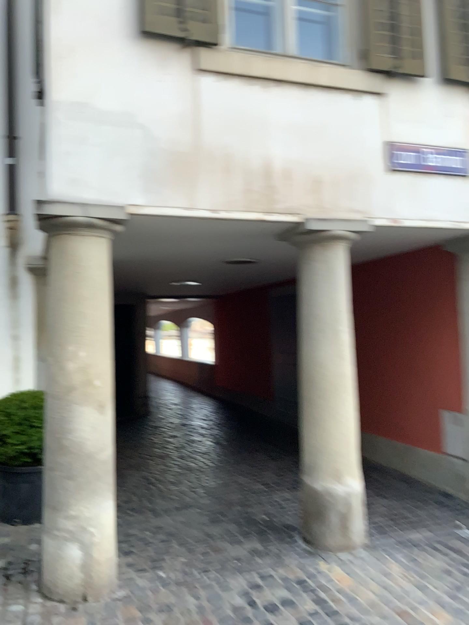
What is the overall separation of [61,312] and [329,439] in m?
1.92

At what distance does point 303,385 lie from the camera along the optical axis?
3631 mm

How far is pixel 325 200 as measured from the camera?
11.6 feet

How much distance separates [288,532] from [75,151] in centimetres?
295

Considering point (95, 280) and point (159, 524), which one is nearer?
point (95, 280)

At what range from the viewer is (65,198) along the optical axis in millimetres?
2986

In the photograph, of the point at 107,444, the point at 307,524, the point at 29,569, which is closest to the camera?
the point at 107,444

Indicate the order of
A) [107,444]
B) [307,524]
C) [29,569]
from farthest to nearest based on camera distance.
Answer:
1. [307,524]
2. [29,569]
3. [107,444]

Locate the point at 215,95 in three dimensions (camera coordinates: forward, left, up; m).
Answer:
(3.32, 0.12, 1.34)

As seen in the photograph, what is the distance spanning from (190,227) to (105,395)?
1.30 metres

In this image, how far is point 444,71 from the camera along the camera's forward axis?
389 centimetres

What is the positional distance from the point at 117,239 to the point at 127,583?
2372mm

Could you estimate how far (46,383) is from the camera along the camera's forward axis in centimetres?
301

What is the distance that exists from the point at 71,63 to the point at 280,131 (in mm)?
1357

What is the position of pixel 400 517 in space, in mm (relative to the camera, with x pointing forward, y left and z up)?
(4059, -1303, -1653)

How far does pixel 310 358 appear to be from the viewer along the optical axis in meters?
3.62

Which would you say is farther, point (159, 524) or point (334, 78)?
point (159, 524)

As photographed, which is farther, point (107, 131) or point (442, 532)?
point (442, 532)

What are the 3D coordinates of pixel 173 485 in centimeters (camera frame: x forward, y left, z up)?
(473, 55, -164)

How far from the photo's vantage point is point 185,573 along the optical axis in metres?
3.19

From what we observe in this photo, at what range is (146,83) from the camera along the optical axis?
318 centimetres

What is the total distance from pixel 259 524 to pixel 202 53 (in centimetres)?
332

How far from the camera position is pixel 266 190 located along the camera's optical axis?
339cm
